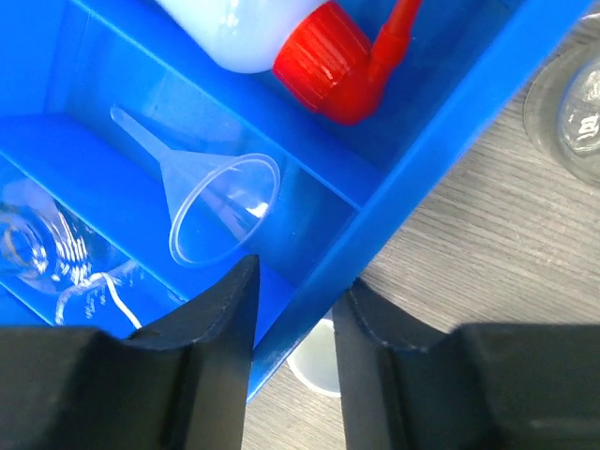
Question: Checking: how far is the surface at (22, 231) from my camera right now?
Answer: Approx. 0.176 m

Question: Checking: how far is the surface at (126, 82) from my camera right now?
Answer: Approx. 0.199 m

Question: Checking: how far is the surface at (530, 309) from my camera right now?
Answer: Approx. 0.176 m

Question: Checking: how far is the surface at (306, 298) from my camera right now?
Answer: Approx. 0.114 m

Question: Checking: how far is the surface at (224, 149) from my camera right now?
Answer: Approx. 0.189 m

